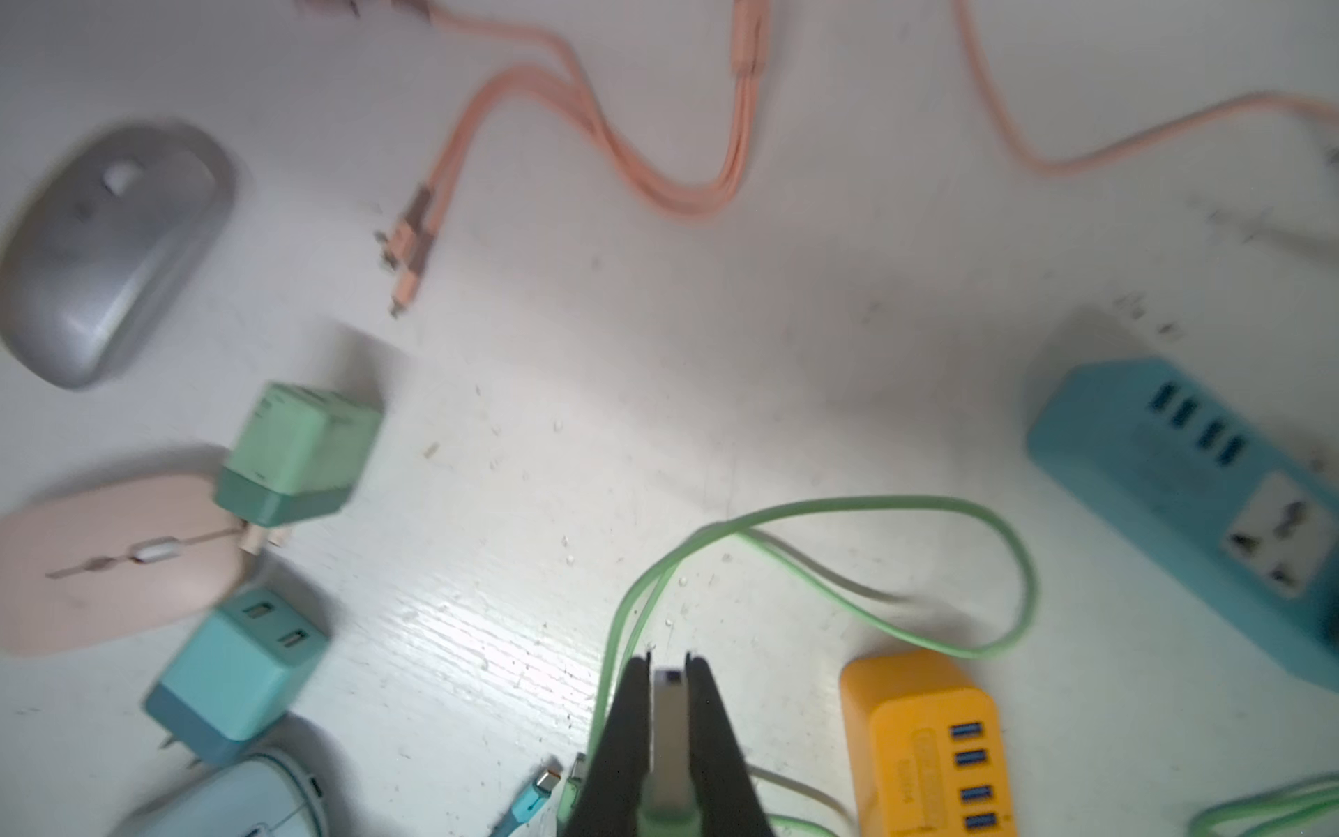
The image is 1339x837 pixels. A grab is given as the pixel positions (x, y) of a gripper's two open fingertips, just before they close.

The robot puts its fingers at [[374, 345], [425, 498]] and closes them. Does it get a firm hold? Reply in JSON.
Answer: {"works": false, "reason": "slips"}

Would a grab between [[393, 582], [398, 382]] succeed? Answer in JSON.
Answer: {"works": false, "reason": "slips"}

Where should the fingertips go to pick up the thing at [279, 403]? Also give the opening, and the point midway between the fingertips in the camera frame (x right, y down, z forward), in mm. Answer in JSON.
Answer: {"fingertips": [[283, 551], [370, 352]], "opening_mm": 86, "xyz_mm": [-143, 15, 198]}

